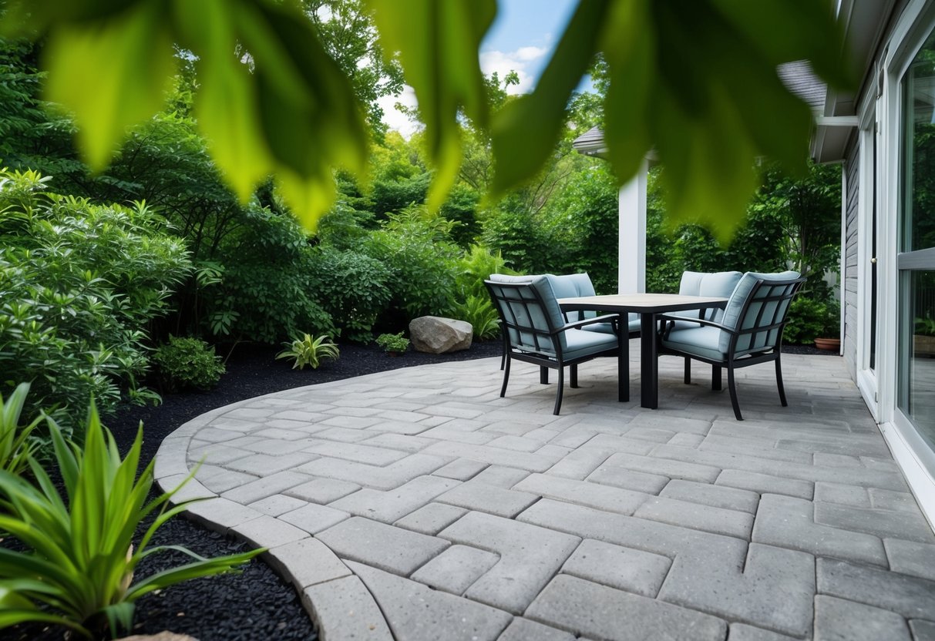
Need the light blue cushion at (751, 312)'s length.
54 cm
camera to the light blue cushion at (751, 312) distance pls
453 cm
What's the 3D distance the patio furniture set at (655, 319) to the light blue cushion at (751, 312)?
59 cm
